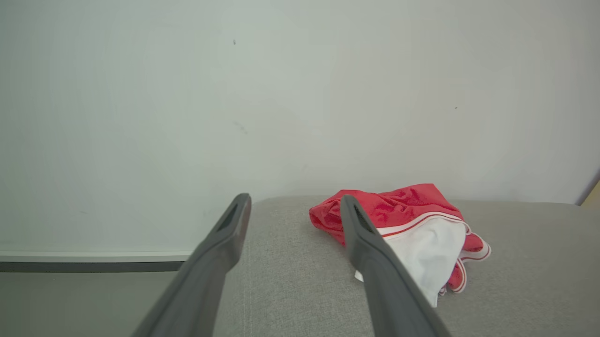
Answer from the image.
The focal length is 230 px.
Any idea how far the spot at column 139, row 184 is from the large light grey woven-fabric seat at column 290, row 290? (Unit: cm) 45.5 cm
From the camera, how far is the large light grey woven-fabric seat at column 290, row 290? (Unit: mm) 262 mm
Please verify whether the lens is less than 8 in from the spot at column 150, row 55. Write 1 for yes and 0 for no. 0
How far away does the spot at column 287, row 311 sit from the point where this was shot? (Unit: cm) 24.2 cm
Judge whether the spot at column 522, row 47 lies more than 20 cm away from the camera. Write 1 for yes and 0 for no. 1
